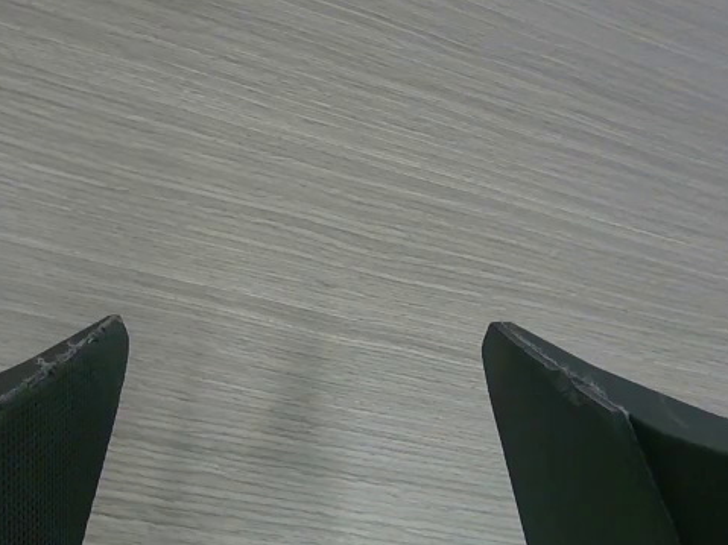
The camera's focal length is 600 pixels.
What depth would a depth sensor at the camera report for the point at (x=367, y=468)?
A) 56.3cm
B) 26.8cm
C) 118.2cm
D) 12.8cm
B)
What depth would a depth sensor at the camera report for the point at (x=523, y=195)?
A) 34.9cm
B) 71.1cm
A)
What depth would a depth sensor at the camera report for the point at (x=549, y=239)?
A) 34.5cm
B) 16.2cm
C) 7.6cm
A)
